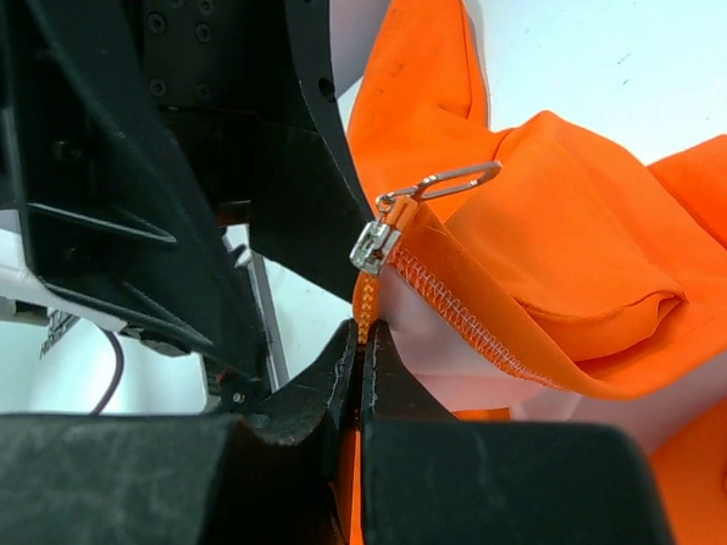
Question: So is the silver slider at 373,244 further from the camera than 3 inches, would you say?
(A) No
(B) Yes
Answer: B

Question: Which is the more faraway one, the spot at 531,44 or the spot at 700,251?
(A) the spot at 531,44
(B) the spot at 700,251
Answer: A

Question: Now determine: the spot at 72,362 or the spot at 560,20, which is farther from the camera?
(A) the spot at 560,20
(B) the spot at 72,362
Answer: B

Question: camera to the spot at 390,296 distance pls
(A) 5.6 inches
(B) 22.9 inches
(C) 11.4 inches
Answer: A

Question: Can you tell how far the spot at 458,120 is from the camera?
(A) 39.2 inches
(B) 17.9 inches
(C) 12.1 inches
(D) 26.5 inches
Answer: B

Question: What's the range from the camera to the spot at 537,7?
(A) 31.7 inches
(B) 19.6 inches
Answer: B

